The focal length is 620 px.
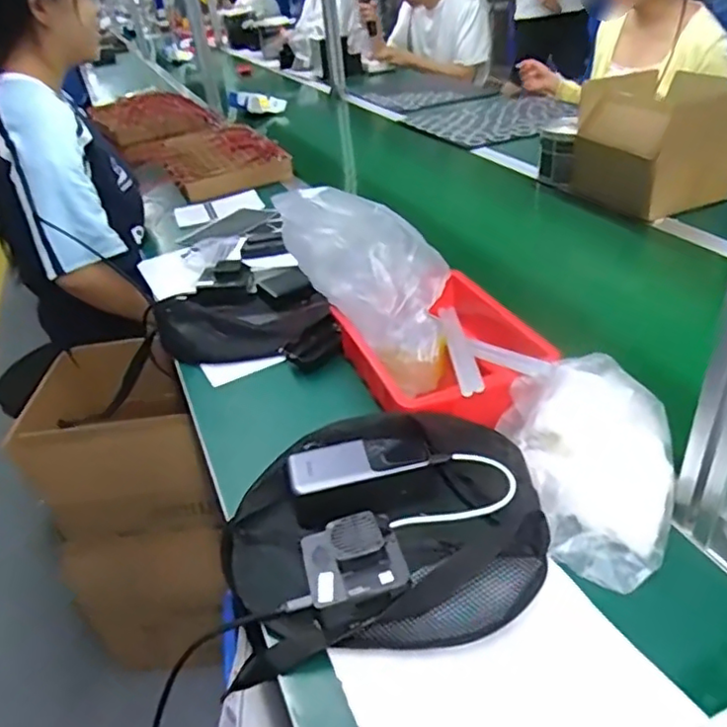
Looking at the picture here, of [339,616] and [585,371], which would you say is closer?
[339,616]

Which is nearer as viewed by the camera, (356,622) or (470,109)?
(356,622)

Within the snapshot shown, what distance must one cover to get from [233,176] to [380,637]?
1.170 m

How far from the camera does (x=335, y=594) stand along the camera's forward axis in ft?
1.553

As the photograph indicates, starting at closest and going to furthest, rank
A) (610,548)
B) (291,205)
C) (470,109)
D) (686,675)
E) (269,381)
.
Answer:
(686,675)
(610,548)
(291,205)
(269,381)
(470,109)

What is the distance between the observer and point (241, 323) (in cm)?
90.5

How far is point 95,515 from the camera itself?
44.27 inches

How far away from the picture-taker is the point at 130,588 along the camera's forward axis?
46.53 inches

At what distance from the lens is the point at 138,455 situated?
1.044 meters

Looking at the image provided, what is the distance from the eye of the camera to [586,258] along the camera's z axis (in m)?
1.428

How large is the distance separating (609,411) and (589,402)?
19 millimetres

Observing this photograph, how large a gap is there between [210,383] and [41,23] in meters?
0.716

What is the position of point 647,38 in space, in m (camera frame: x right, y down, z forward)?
(0.771, -0.883, 1.685)

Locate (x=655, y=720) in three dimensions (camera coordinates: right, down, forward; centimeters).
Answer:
(18.9, 23.1, 40.1)

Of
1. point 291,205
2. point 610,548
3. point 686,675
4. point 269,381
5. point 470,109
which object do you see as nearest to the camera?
point 686,675

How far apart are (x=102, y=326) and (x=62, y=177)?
16.20 inches

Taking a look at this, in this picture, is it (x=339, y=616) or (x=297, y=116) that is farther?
(x=297, y=116)

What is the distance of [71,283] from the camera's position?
3.514 ft

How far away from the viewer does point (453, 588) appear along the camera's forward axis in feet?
1.607

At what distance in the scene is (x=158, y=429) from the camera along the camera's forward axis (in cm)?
102.4

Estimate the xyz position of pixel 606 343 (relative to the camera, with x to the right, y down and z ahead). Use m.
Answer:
(0.565, -0.047, 1.442)

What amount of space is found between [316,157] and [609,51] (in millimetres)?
937

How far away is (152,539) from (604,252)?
3.664 feet
